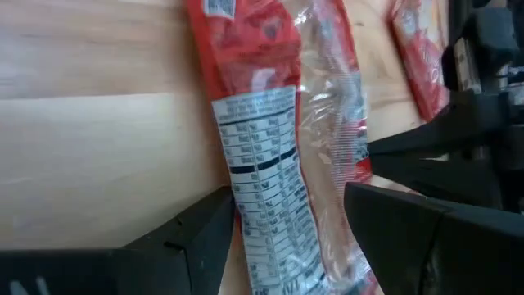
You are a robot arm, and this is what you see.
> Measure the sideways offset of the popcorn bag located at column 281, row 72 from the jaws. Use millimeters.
left by 3
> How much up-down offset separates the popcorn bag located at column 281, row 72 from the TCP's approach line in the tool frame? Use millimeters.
up by 48
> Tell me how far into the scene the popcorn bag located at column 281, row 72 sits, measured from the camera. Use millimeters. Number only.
106
